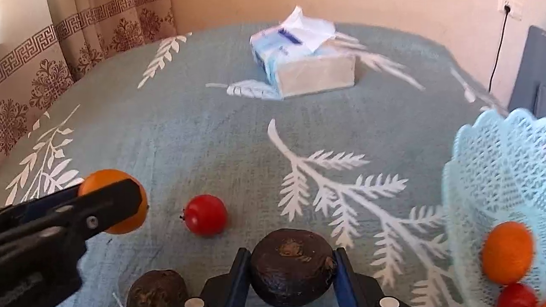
For the red fruit at pixel (204, 216), the width is 2.8cm.
Between the dark brown round fruit at pixel (293, 265) and the red fruit at pixel (204, 216), the lens is nearest to the dark brown round fruit.
